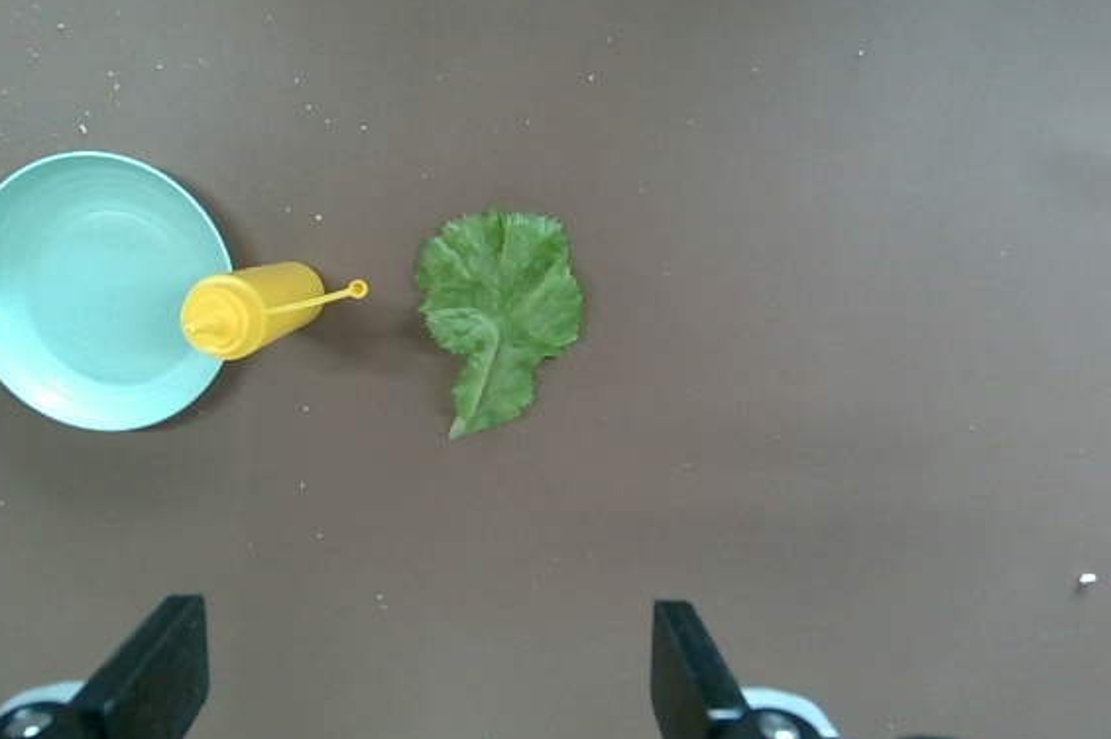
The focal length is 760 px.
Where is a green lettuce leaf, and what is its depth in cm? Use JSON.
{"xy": [502, 307], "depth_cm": 54.8}
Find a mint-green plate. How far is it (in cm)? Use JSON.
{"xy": [85, 250], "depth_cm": 55.0}
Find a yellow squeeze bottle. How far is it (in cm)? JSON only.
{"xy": [234, 313], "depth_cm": 40.6}
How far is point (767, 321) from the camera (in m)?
0.554
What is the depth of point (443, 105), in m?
0.534
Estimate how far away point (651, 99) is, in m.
0.531
